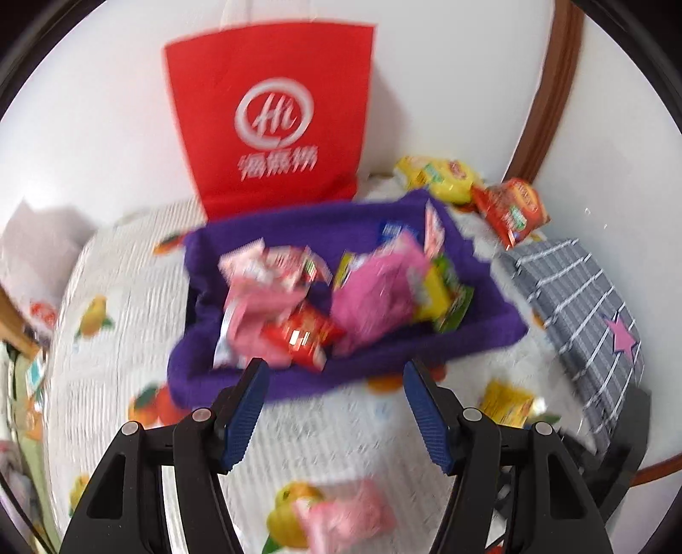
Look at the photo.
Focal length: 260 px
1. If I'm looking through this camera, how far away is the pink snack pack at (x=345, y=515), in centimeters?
around 13.7 cm
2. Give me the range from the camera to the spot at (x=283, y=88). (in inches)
around 8.3 in
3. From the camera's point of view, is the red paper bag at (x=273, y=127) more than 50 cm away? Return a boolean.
false
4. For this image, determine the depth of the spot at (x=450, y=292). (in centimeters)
around 23.5 cm
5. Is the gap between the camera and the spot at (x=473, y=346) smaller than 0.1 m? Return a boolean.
false
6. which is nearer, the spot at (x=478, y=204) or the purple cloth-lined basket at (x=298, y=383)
the purple cloth-lined basket at (x=298, y=383)
